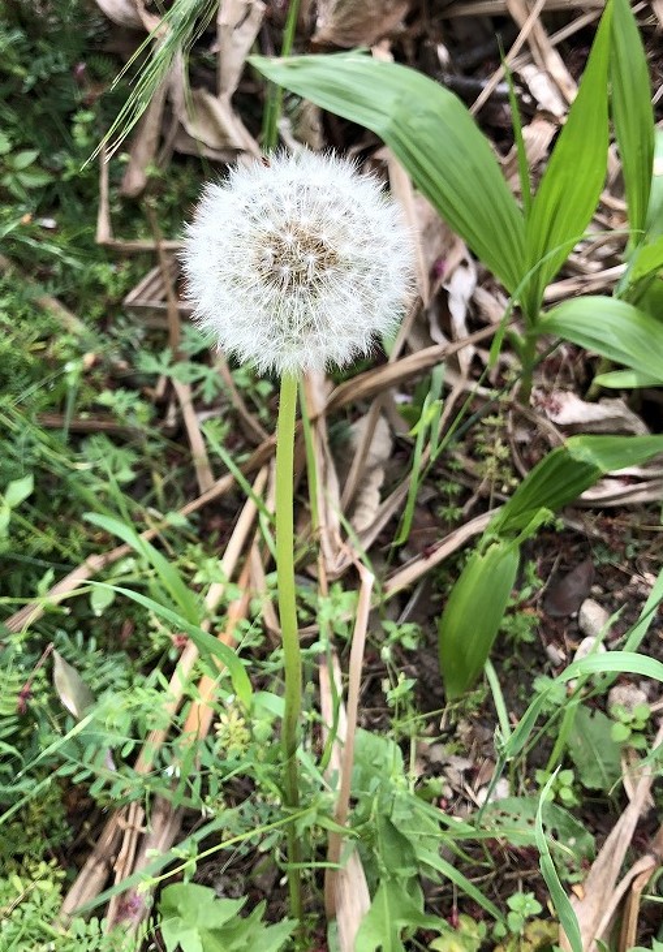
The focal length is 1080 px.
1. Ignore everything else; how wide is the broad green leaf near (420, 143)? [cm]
2.3 centimetres.
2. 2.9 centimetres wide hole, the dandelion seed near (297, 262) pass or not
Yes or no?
No.
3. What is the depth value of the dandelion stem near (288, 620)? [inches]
9.2 inches.
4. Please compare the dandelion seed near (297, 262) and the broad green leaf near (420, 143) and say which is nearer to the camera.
The dandelion seed.
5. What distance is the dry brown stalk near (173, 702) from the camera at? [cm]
28.6 centimetres.
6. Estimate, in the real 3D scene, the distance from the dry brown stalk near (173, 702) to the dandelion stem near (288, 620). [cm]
6.8 centimetres.
